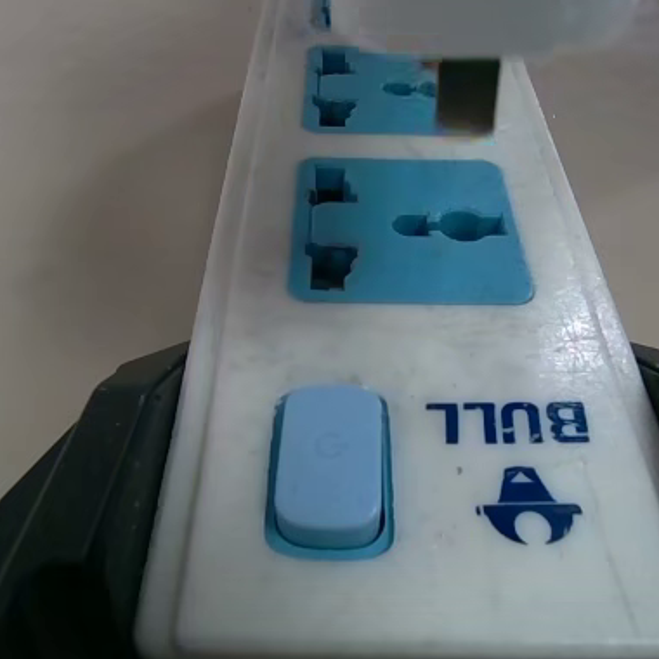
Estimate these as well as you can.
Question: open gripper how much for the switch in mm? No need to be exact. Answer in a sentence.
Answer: It's about 11 millimeters across.

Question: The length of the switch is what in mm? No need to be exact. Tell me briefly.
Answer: Maybe 18 millimeters.

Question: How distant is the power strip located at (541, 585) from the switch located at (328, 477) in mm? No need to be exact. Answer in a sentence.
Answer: It comes to 23 millimeters.

